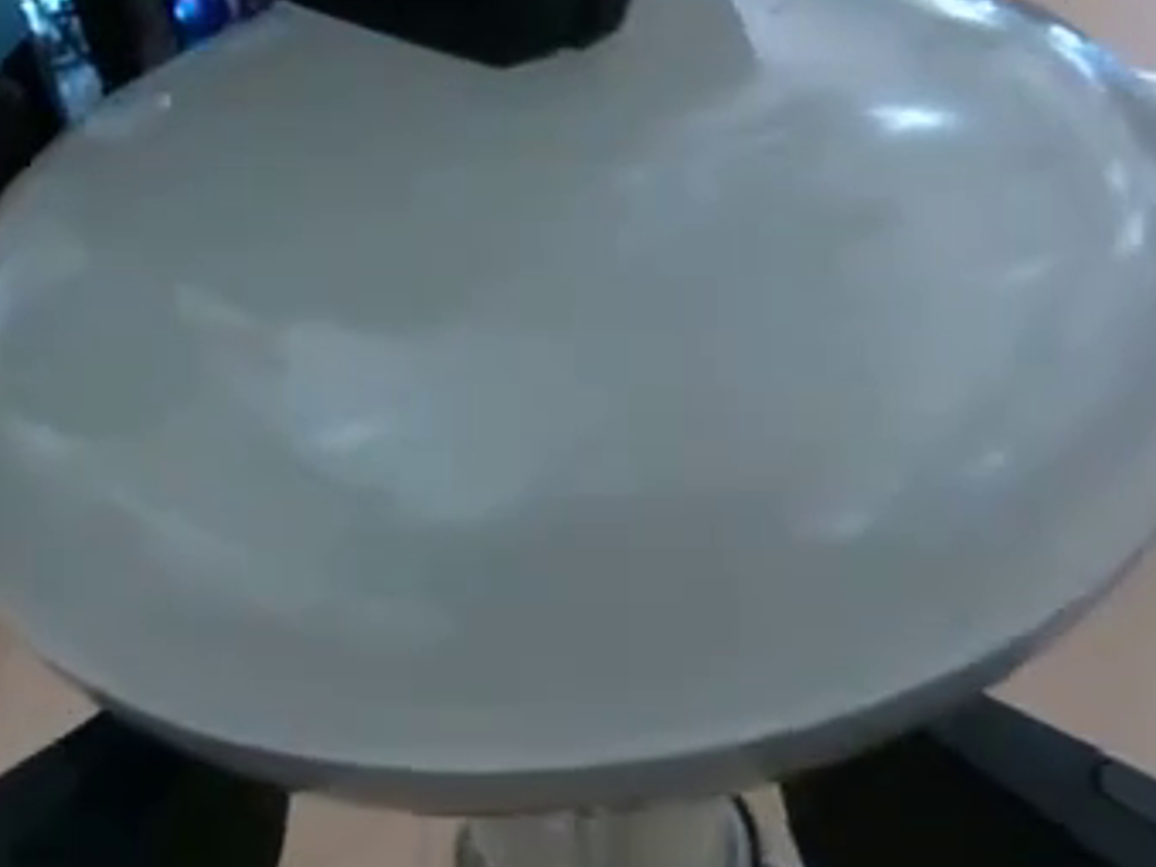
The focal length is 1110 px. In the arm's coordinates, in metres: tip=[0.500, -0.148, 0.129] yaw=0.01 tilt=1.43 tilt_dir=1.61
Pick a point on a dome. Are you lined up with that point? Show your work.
Dome: pixel (586, 385)
Where the gripper would land, going straight down: (527, 646)
Gap right in the image ≈ 0.007 m
Gap up in the image ≈ -0.030 m (measured parallel to the ground, though from here the point appears above the landing spot)
Image right, in the arm's axes = (cos(yaw), sin(yaw)) = (cos(0.01), sin(0.01)) = (1.000, 0.010)
Image up, in the arm's axes = (-sin(yaw), cos(yaw)) = (-0.010, 1.000)
Move = gap right × image right + gap up × image up = 0.007 × (1.000, 0.010) + (-0.030) × (-0.010, 1.000) = (0.007, -0.030) m
New position = tip + move = (0.500, -0.148) + (0.007, -0.030) = (0.507, -0.178) m
Distance to move = √(0.007² + (-0.030)²) = 0.031 m
Lined up (within 0.02 m)? 0.031 ≥ 0.02, so no
